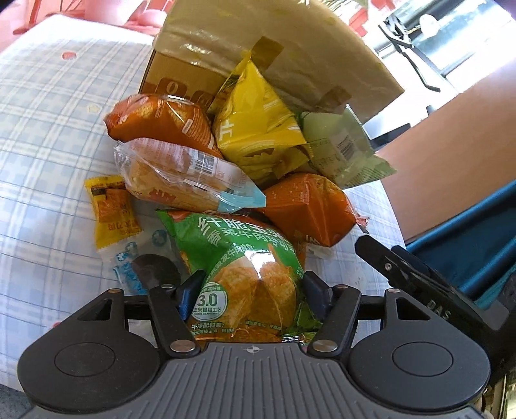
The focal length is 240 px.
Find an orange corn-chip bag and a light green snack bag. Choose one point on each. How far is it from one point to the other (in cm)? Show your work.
Orange corn-chip bag: at (307, 205), depth ~ 21.6 cm
Light green snack bag: at (344, 157), depth ~ 22.5 cm
Gap in the image plane ~ 6.6 cm
Depth gap = 22.5 - 21.6 = 0.9 cm
Distance = sqrt(gap in the image plane**2 + depth gap**2) = sqrt(6.6**2 + 0.9**2) = 6.7 cm
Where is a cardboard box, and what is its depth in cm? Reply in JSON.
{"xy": [314, 61], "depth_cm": 20.1}
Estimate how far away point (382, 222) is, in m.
0.438
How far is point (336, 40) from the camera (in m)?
0.177
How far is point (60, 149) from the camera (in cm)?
14.9
